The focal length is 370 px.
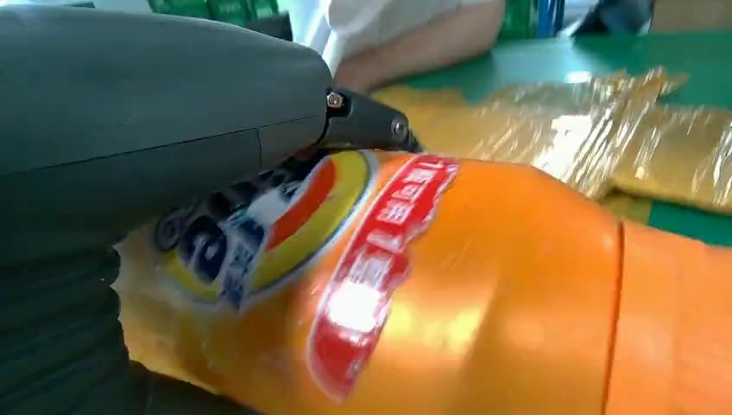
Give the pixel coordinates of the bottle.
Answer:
(483, 286)

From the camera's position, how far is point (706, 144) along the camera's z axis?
0.225 metres

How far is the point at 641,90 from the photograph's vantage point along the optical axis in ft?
1.105
